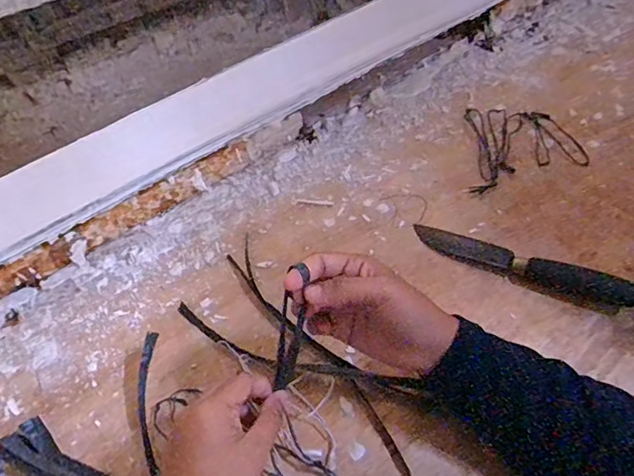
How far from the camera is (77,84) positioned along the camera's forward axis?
209.8cm

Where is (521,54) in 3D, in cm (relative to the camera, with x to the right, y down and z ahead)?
(29.8, -26.8, 73.0)

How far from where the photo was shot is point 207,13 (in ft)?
7.445

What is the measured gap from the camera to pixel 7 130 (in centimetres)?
195.7

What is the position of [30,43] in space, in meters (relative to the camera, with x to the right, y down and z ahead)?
(-1.163, -0.790, 2.001)

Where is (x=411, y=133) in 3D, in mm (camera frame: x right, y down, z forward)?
(123, -137, 652)

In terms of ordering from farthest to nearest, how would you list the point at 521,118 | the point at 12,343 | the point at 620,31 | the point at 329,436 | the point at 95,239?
1. the point at 620,31
2. the point at 521,118
3. the point at 95,239
4. the point at 12,343
5. the point at 329,436

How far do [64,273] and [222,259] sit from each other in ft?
0.567

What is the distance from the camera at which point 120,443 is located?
426 millimetres

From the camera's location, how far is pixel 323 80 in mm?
624

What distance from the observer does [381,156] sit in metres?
0.625

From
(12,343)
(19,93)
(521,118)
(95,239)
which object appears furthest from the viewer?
(19,93)

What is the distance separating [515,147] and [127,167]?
0.460m

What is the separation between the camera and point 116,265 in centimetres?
54.2

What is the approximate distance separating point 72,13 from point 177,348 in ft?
6.760

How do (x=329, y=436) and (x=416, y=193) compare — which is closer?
(x=329, y=436)

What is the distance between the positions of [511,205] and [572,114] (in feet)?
0.597

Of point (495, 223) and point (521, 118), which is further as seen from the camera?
point (521, 118)

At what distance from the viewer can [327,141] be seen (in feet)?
2.115

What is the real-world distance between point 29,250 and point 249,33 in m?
2.084

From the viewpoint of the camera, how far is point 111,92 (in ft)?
6.759

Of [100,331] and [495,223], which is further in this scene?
[495,223]

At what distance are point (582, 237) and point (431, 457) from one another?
0.289 meters
